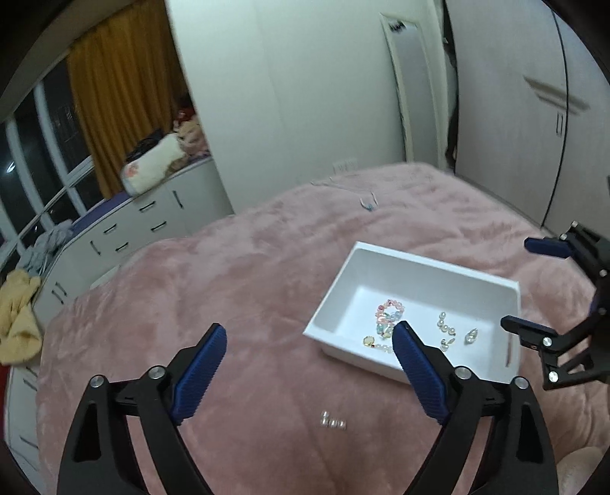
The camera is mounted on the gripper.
- the surface at (419,80) depth estimate: 44.1 in
- farther from lens, the surface at (259,148) or the surface at (371,454): The surface at (259,148)
- deeper of the surface at (389,100) and the surface at (453,350): The surface at (389,100)
- distance camera to the surface at (141,191): 45.2 in
